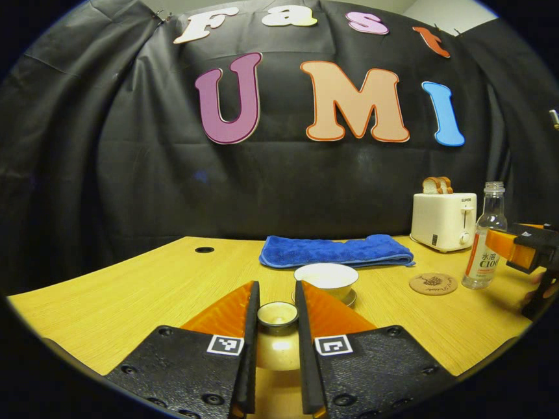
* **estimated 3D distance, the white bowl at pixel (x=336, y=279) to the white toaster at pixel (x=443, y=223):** 0.34 metres
